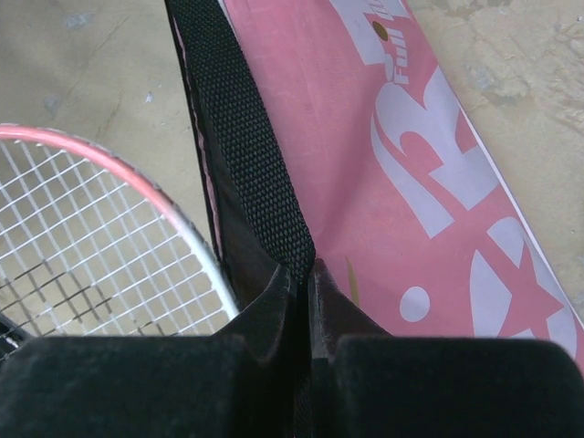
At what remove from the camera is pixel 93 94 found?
0.32 meters

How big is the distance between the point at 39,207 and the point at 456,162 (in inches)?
12.86

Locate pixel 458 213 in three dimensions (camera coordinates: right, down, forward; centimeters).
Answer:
(10.3, -0.3, 24.1)

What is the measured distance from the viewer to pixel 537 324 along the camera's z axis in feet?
0.82

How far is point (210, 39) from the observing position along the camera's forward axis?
0.472ft

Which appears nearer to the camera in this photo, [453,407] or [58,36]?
[453,407]

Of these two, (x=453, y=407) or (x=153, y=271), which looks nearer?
(x=453, y=407)

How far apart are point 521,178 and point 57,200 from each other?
0.35 metres

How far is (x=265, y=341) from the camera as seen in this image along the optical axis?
0.07m

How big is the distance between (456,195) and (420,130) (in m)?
0.05

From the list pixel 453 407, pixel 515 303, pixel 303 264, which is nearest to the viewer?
pixel 453 407

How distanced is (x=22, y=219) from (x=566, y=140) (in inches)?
16.56

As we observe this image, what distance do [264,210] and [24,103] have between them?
0.30 m

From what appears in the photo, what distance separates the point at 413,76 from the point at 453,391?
0.811 ft

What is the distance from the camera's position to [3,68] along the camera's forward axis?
1.089ft

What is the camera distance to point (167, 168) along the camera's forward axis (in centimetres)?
31.1

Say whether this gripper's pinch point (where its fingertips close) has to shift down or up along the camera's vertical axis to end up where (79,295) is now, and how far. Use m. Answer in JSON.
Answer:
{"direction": "down", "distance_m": 0.046}

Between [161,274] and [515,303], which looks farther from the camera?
[161,274]

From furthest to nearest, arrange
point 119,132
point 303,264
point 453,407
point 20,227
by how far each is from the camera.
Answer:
point 20,227 → point 119,132 → point 303,264 → point 453,407

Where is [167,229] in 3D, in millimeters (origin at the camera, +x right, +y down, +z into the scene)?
(-97, 8, 314)

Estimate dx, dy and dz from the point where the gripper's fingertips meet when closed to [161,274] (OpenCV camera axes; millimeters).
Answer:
(-107, 26, 169)

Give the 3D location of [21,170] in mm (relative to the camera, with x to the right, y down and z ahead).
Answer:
(-224, -40, 335)

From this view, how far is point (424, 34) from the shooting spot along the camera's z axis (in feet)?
0.89

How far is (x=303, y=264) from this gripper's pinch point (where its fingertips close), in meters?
0.02

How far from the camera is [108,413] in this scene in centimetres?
3.1

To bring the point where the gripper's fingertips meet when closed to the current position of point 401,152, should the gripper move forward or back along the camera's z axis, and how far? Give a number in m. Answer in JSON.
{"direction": "forward", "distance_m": 0.082}

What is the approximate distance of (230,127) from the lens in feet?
0.44
